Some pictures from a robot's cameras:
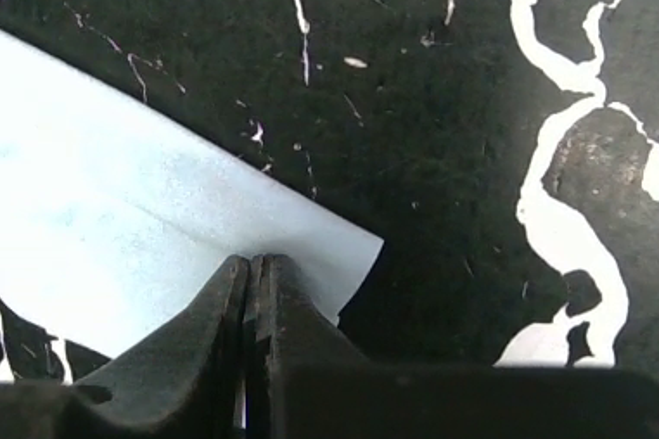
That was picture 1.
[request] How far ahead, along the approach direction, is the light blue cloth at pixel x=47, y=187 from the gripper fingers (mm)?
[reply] 22 millimeters.
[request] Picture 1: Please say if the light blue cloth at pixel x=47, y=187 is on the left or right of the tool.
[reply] Left.
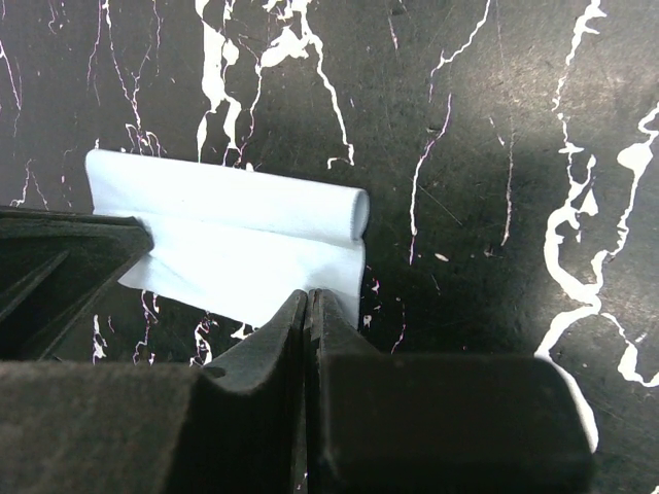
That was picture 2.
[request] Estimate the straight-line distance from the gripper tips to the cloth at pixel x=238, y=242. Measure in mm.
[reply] 39 millimeters.
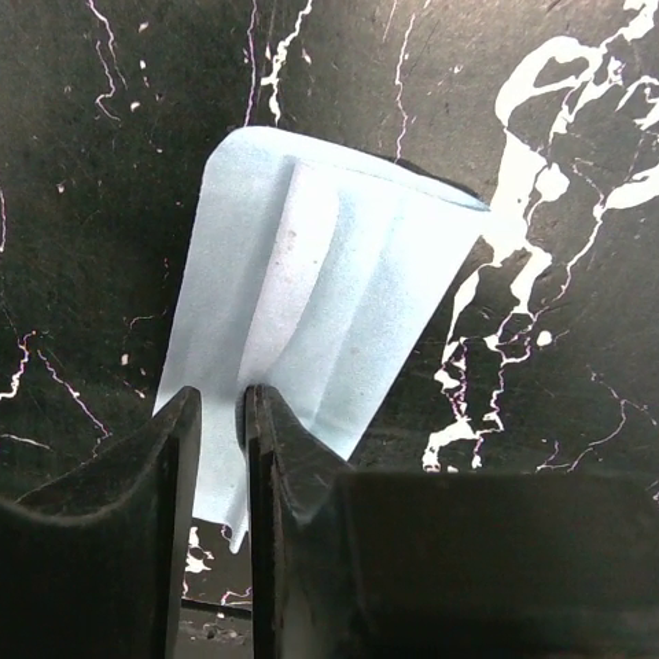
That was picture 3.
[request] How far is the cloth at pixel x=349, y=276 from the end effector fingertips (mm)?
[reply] 47 millimeters.
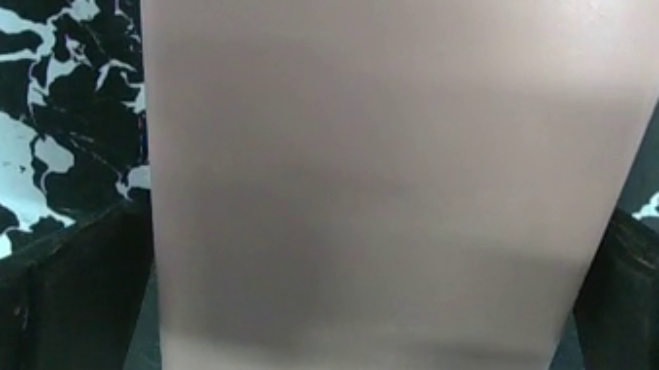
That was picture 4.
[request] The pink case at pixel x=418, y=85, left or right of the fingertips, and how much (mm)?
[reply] Right by 10 millimeters.
